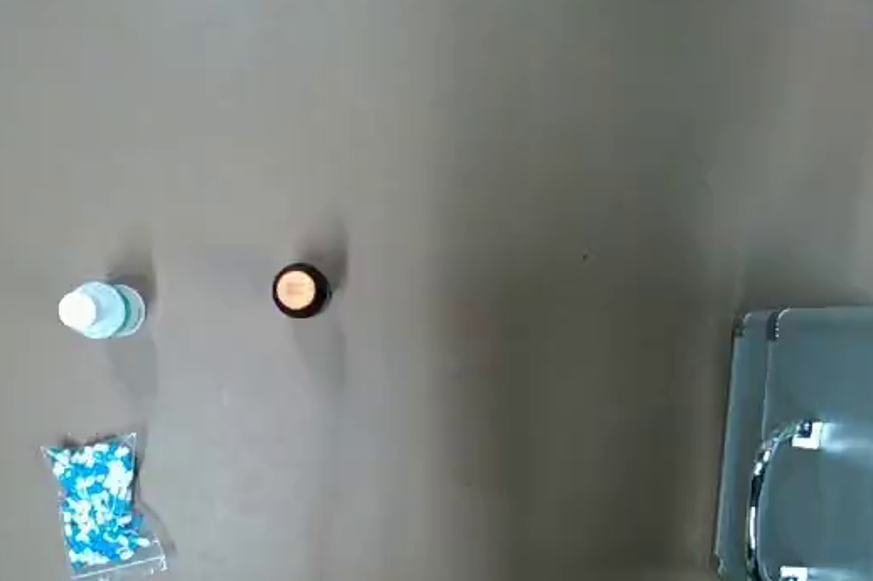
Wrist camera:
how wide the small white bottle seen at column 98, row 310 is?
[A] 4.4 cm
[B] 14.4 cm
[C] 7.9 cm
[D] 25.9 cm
A
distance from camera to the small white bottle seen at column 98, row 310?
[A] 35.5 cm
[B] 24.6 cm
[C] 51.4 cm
C
